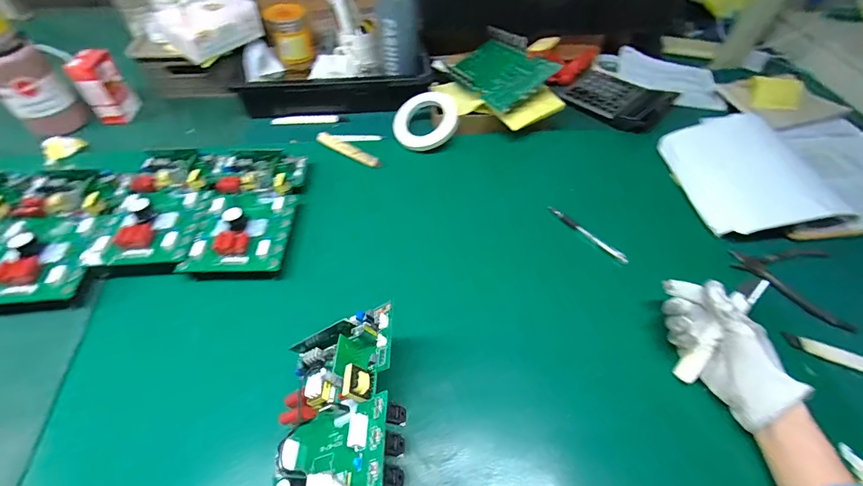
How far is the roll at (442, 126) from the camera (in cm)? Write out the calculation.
Opposite edges: (392, 122), (458, 122)
Real size across the view ≈ 12.0 cm
Size in pixels = 458 − 392 = 66 px
Focal length ≈ 380 px
Distance from the camera = focal length × real size ÷ size in pixels = 380 × 12.0 ÷ 66 = 69.1 cm
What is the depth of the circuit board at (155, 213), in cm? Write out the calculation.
Opposite edges: (190, 150), (122, 267)
Real size across the view ≈ 18.8 cm
Size in pixels = √((190 − 122)² + (267 − 150)²) = 135 px
Distance from the camera = focal length × real size ÷ size in pixels = 380 × 18.8 ÷ 135 = 52.9 cm
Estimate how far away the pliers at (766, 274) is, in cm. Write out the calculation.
Opposite edges: (729, 252), (856, 329)
Real size across the view ≈ 19.1 cm
Size in pixels = √((856 − 729)² + (329 − 252)²) = 149 px
Distance from the camera = focal length × real size ÷ size in pixels = 380 × 19.1 ÷ 149 = 48.7 cm
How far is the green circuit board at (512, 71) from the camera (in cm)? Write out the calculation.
Opposite edges: (449, 72), (561, 65)
Real size across the view ≈ 21.0 cm
Size in pixels = √((561 − 449)² + (72 − 65)²) = 112 px
Distance from the camera = focal length × real size ÷ size in pixels = 380 × 21.0 ÷ 112 = 71.2 cm
